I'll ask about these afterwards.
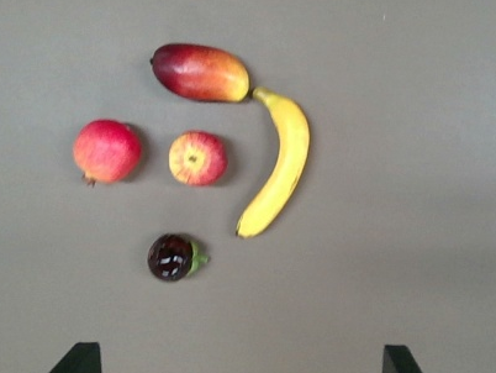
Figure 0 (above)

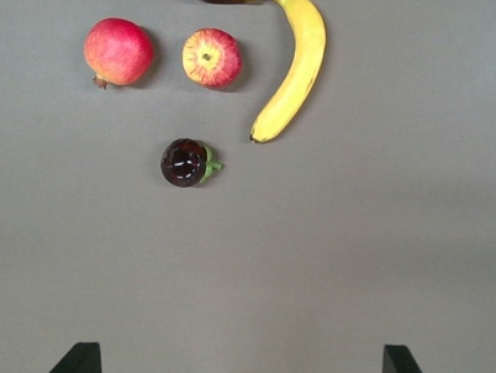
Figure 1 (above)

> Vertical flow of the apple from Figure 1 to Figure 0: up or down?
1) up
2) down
2
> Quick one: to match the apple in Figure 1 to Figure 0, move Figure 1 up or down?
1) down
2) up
1
